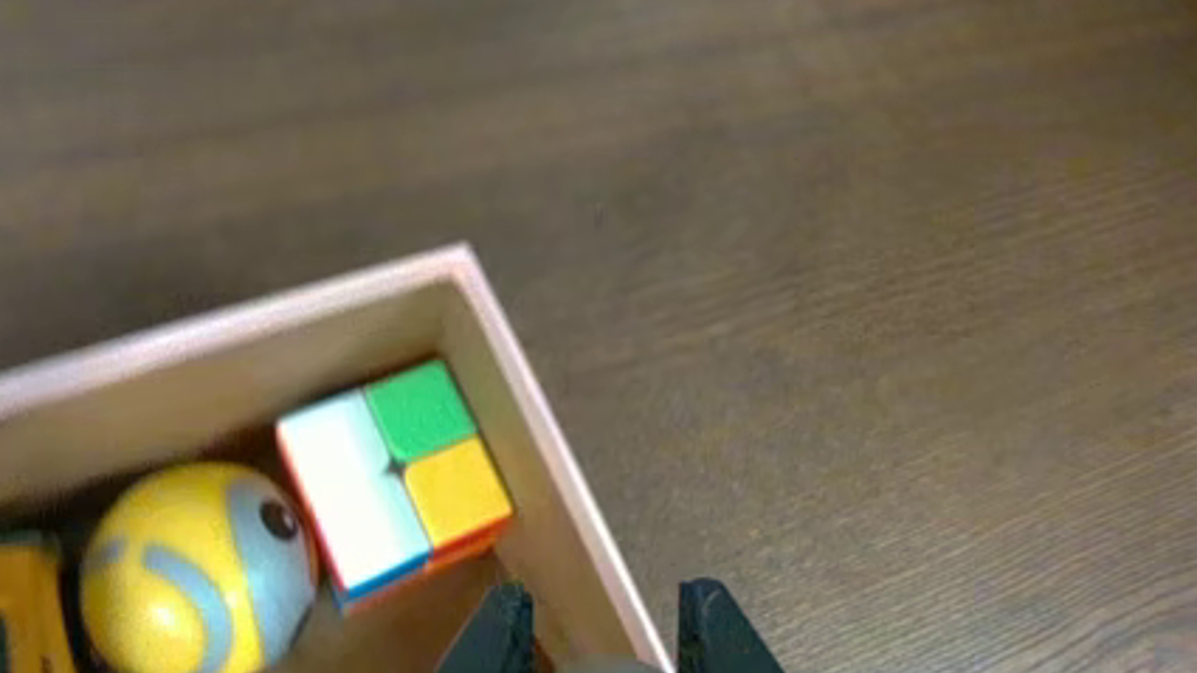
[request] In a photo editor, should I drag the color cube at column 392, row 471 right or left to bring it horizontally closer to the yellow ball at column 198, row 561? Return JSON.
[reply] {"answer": "left"}
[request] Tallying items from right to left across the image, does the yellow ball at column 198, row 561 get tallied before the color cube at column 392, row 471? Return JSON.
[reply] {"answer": "no"}
